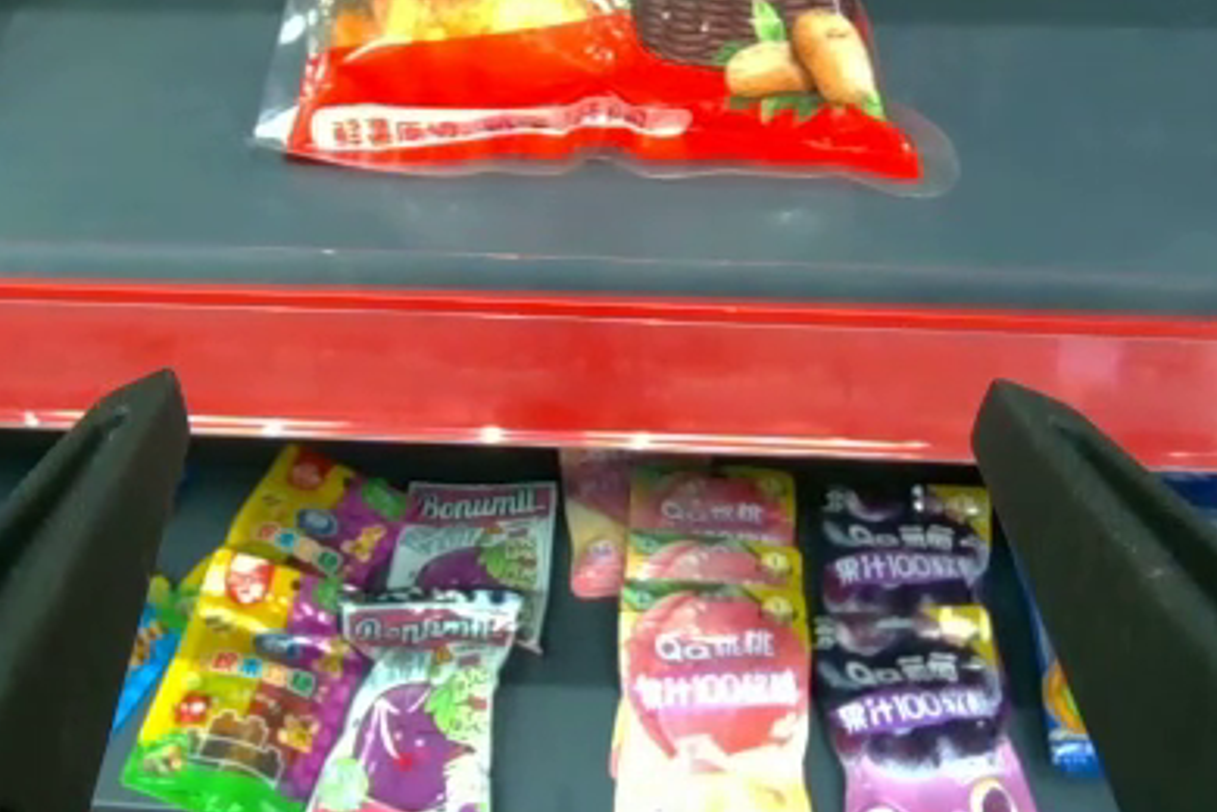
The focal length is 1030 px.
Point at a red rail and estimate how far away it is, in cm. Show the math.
Location: (513, 348)
Endpoints: (509, 441), (514, 297)
Apparent span = sqrt((514 - 509)^2 + (441 - 297)^2) = 144 px
True span ≈ 3.7 cm
Distance = focal length * true span / apparent span = 1030 * 3.7 / 144 = 26.5 cm
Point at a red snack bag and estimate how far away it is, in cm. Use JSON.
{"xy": [588, 20], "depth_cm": 27.3}
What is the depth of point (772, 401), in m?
0.267
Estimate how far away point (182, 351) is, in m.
0.270
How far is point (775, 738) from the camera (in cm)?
60.1
